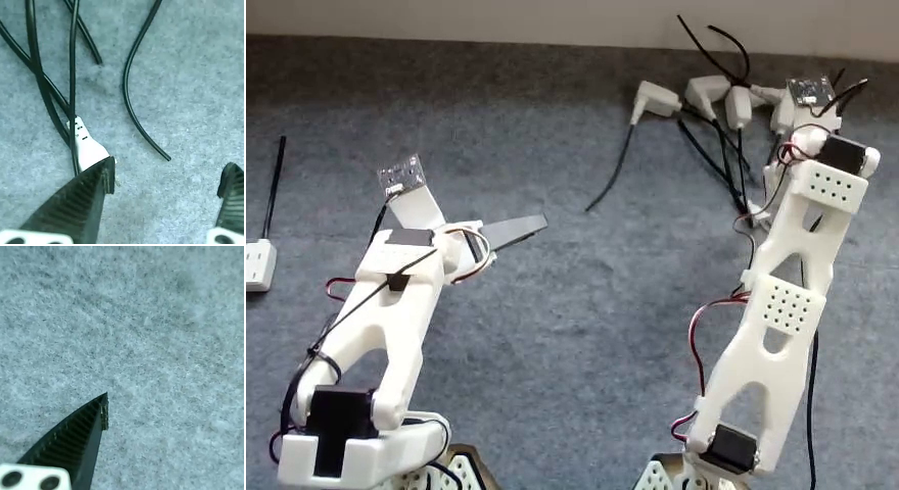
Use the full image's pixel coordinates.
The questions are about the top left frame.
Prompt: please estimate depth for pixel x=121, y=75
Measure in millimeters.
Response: Depth: 153 mm.

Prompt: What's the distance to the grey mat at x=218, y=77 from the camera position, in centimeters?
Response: Looks like 16.1 cm.

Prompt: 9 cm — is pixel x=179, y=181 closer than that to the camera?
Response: no

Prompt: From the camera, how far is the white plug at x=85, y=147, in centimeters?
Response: Estimated at 15.2 cm.

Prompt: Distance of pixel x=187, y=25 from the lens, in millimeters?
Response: 153 mm from the camera.

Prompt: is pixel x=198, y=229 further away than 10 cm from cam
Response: yes

